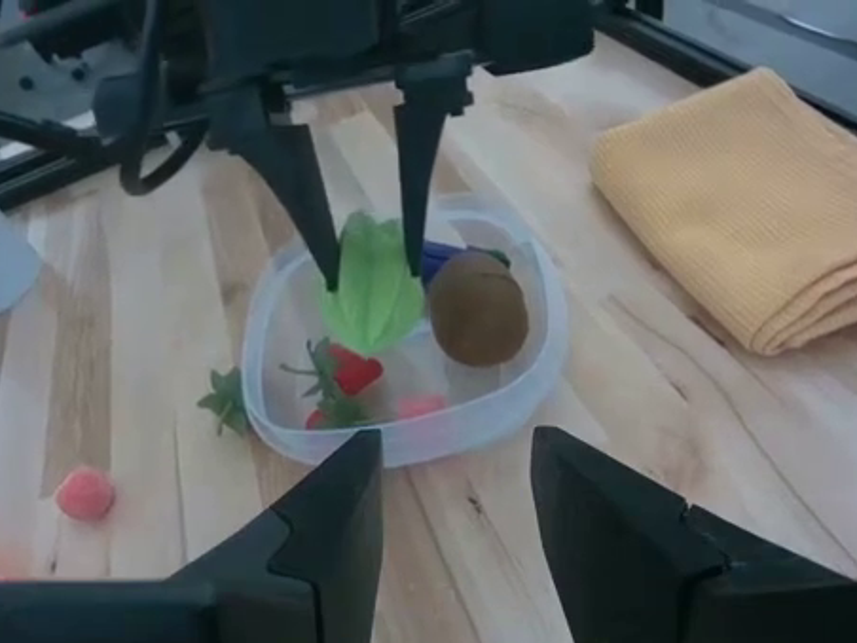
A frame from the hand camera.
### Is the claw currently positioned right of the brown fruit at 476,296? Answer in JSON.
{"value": false}

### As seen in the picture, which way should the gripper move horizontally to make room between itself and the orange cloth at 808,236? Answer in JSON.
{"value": "left"}

